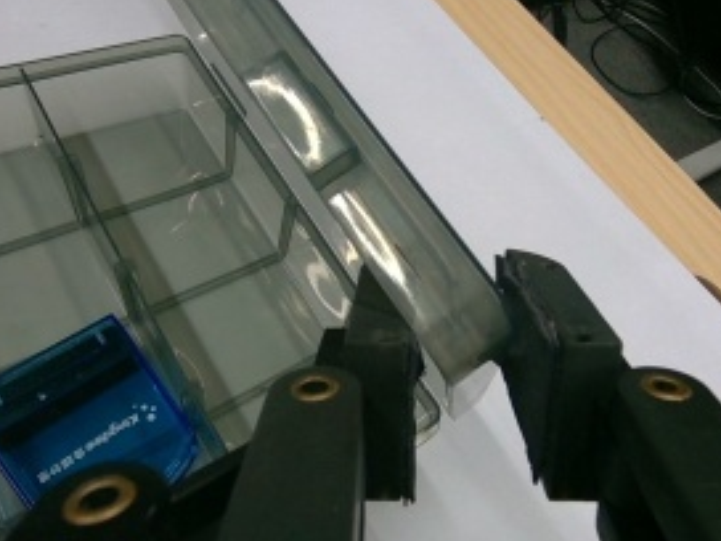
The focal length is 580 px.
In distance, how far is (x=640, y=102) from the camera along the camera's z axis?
1.44 m

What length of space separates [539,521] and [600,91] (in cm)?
31.6

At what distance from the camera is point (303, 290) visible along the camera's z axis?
24.8 centimetres

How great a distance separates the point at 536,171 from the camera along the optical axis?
1.044 ft

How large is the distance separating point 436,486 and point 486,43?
314 millimetres

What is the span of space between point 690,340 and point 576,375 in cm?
24.8

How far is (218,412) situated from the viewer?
0.22 m

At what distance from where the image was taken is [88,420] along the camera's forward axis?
18.6 centimetres

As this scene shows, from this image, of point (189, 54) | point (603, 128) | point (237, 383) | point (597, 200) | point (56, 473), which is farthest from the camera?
point (603, 128)

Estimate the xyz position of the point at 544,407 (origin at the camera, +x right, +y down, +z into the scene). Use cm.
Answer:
(2.6, 1.9, 7.9)

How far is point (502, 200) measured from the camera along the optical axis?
0.30 m

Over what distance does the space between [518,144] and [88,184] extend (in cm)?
22.2

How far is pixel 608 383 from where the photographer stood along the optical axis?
76mm

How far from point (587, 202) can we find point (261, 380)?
0.20 meters

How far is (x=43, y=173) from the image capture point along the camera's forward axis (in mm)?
250

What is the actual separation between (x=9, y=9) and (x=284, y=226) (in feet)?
0.60

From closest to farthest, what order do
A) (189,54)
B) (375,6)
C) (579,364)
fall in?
(579,364) → (189,54) → (375,6)

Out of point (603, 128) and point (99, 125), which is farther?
point (603, 128)

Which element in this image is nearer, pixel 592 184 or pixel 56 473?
pixel 56 473

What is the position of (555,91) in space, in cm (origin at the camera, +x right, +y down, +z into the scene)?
(13.9, -12.7, 39.6)

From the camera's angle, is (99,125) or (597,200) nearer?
(99,125)

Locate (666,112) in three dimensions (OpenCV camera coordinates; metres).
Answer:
(0.809, -0.417, 1.446)

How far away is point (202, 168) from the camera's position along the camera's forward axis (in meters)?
0.27
